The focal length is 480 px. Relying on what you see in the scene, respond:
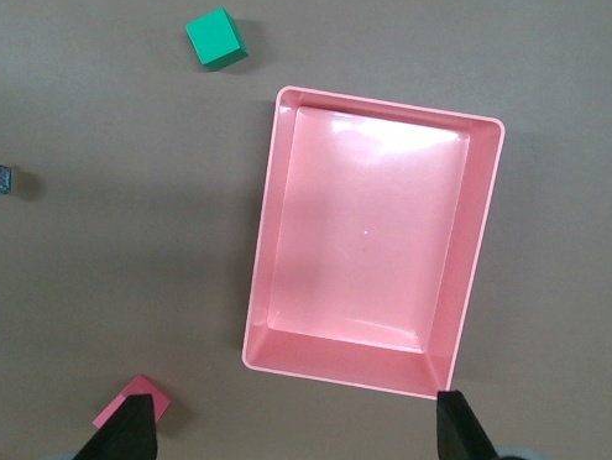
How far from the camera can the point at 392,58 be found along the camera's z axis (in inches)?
22.62

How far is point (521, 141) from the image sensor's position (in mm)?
577

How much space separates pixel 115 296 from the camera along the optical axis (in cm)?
66.6

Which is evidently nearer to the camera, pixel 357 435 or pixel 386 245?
pixel 386 245

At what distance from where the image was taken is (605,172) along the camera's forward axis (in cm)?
57.3

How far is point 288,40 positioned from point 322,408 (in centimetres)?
49.0

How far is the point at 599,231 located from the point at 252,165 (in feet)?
1.470

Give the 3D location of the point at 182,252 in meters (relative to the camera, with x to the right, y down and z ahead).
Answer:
(-0.164, 0.030, 0.645)

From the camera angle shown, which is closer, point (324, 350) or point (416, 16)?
point (416, 16)

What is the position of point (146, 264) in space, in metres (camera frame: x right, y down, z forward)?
(-0.214, 0.046, 0.652)

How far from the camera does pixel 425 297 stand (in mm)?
623

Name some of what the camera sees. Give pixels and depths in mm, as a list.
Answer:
- pink tray (267, 250): 582 mm

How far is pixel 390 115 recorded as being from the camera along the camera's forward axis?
0.572 metres

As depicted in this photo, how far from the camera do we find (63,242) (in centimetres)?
65.8

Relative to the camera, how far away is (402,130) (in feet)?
1.929

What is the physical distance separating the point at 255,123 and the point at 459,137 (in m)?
0.255

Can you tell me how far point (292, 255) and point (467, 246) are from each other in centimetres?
22.3

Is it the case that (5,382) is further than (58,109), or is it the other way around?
(5,382)
